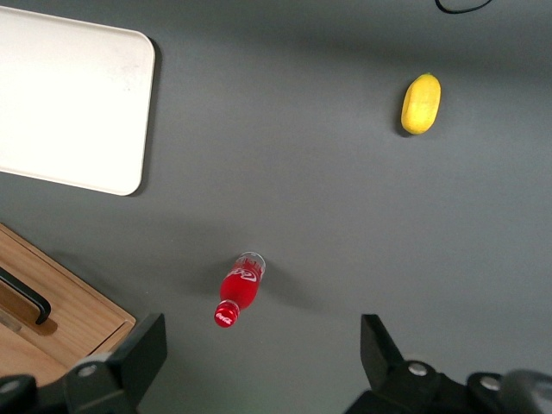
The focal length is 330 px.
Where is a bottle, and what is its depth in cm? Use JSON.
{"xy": [240, 284], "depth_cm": 46.5}
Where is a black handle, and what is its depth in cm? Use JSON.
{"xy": [43, 305], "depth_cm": 48.2}
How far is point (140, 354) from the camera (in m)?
0.117
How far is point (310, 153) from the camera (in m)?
0.555
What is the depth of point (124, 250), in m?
0.603
